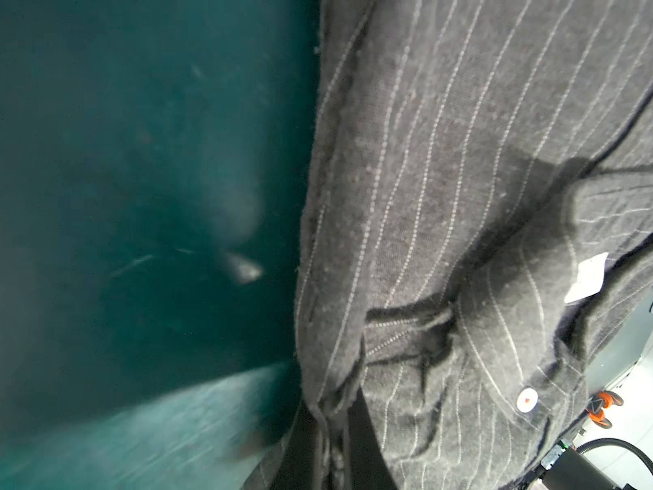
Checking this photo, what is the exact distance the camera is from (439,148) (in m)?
0.071

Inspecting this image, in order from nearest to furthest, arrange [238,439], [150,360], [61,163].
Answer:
[61,163] → [150,360] → [238,439]

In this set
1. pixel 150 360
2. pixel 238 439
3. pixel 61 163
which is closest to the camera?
pixel 61 163

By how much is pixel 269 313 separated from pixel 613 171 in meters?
0.137

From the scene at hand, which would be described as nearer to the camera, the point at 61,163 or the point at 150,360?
the point at 61,163

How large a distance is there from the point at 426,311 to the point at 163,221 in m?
0.087

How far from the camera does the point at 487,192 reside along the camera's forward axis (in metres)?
0.083

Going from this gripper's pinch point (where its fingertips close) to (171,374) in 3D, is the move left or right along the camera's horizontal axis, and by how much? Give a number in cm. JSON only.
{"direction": "left", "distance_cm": 4.4}

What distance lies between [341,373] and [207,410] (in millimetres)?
49

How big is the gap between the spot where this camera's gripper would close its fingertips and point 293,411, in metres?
0.023

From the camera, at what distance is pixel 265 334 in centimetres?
8.9

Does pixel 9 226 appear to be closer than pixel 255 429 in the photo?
Yes

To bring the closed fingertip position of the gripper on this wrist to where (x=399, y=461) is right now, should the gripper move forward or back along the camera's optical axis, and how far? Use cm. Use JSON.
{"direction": "forward", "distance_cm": 2.1}

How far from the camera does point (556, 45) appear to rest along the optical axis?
0.236 ft

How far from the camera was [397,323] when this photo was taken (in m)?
0.097

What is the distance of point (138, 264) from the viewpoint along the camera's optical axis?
64mm

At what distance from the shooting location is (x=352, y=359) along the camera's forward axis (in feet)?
0.242

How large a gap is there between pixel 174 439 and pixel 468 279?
0.110 metres

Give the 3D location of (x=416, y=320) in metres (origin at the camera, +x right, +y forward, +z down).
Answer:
(0.032, 0.099, 0.025)

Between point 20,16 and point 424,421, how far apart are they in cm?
15.4

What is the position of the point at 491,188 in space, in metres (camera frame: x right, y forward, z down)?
(0.051, 0.083, -0.016)

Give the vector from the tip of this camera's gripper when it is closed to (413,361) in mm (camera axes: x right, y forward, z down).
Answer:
(33, 10, -7)

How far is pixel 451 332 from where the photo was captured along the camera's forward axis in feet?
0.344

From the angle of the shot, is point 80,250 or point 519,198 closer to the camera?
point 80,250

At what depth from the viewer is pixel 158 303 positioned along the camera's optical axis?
0.070 meters

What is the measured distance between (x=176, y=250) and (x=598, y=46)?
0.129 meters

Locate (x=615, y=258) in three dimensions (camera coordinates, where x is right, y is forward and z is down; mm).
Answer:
(163, 153, 7)
